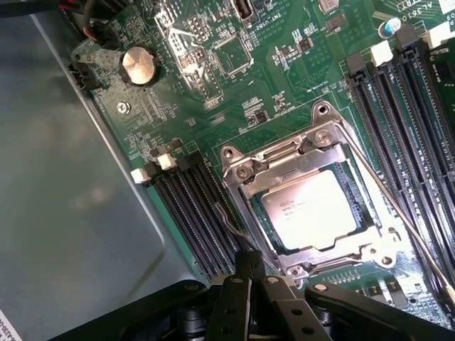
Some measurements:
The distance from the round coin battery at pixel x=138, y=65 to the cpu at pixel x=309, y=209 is 12 cm.
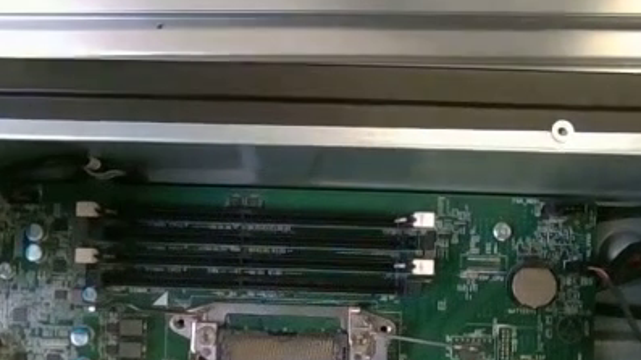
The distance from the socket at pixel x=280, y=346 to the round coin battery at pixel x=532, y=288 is 12 cm.
